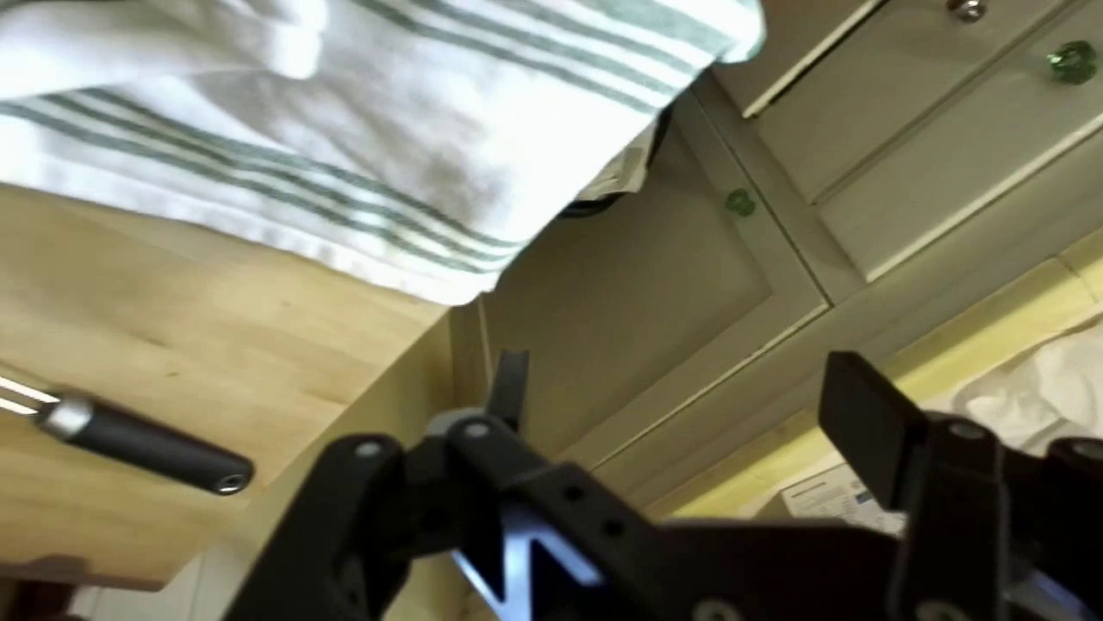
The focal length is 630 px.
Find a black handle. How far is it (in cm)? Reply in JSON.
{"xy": [156, 444], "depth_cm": 39.6}
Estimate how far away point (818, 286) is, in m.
0.66
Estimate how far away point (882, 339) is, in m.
0.59
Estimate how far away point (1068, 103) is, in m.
0.54
